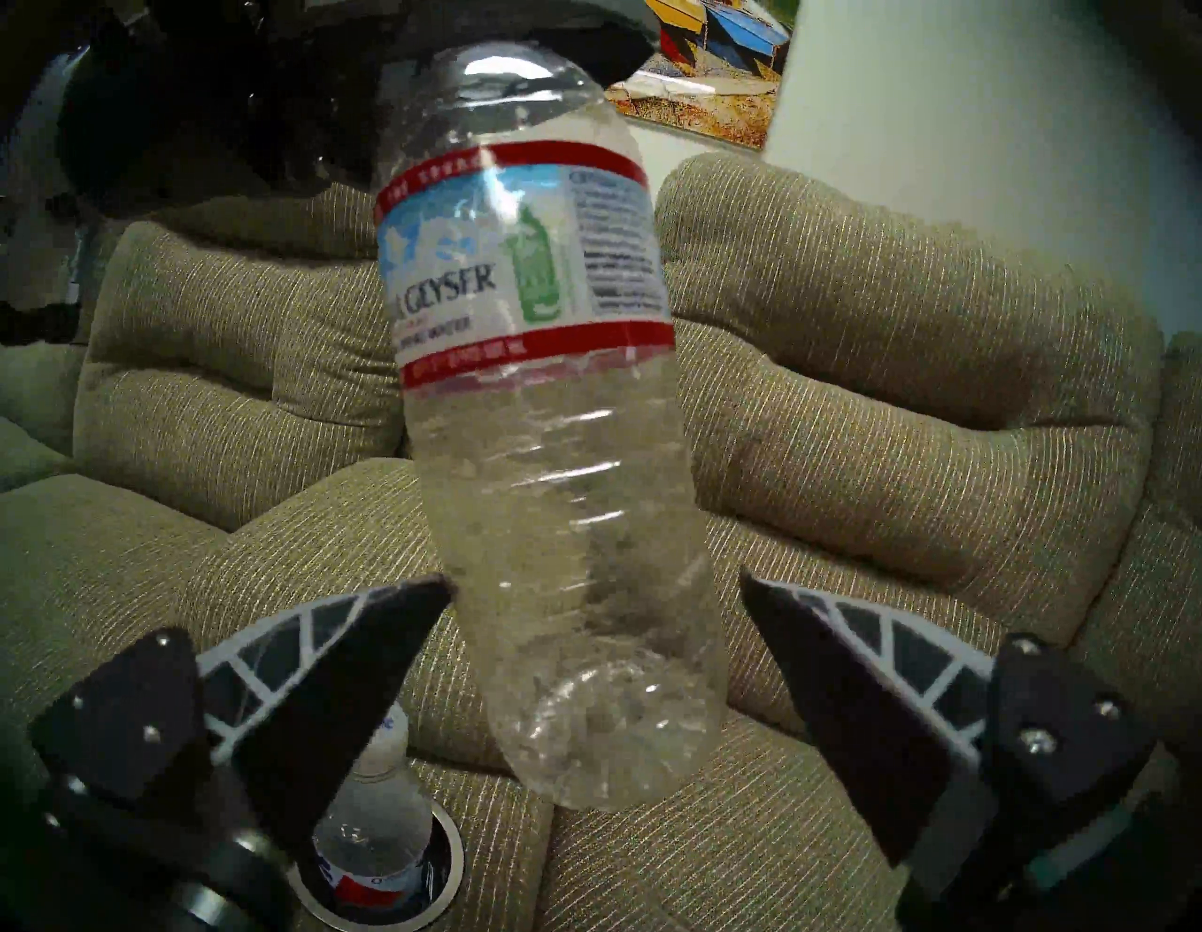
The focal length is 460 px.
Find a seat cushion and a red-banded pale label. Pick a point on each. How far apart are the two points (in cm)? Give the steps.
Seat cushion: pixel (761, 846), depth ≈ 33.4 cm
Red-banded pale label: pixel (519, 250), depth ≈ 7.9 cm
Difference across the image ≈ 39.8 cm
Depth difference = 33.4 − 7.9 = 25.5 cm
Total distance = √(difference across the image² + depth difference²) = √(39.8² + 25.5²) = 47.3 cm
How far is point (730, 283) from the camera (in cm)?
55.0
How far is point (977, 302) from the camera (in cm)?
45.0
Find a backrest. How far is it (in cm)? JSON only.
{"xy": [240, 376], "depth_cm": 59.3}
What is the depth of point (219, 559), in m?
0.321
